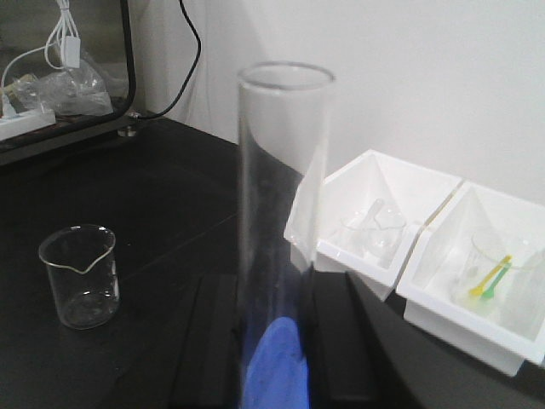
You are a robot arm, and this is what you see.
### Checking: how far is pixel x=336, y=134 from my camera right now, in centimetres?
Roughly 82 cm from the viewpoint.

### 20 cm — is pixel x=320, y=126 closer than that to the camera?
Yes

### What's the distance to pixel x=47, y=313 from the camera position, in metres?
Close to 0.53 m.

